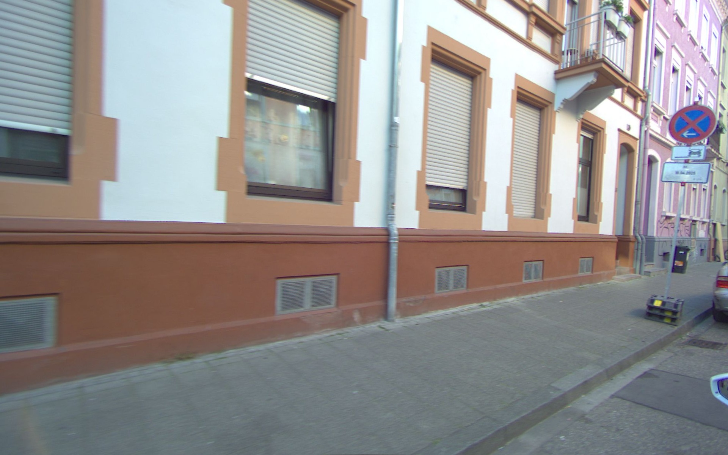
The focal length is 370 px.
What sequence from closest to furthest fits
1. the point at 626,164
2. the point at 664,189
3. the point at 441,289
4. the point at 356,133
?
the point at 356,133 → the point at 441,289 → the point at 626,164 → the point at 664,189

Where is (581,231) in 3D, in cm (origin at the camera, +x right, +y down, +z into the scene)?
(531, 2, 922)

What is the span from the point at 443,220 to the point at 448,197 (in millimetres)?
881

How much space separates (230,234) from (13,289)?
1.60m

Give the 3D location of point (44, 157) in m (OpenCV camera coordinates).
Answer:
(-2.69, -0.58, 3.12)

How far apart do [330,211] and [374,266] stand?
0.94 metres

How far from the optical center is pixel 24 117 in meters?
2.89

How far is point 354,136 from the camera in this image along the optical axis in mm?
4671

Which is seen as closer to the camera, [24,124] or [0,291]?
[0,291]

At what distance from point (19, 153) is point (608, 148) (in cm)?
1178

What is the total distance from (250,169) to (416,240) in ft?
8.05

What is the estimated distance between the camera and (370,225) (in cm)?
493

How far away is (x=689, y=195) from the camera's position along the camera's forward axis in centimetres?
1666

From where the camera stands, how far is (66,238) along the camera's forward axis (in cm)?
285

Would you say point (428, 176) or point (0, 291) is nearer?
point (0, 291)

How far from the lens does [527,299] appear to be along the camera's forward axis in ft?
22.6

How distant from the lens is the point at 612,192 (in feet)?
37.8

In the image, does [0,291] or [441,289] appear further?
[441,289]

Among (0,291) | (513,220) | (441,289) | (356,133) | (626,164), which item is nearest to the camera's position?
(0,291)

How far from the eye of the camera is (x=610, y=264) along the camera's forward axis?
10649 millimetres

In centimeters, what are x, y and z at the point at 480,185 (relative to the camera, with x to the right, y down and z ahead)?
(197, -74, 643)

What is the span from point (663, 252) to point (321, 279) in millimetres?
15095

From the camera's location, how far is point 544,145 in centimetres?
786
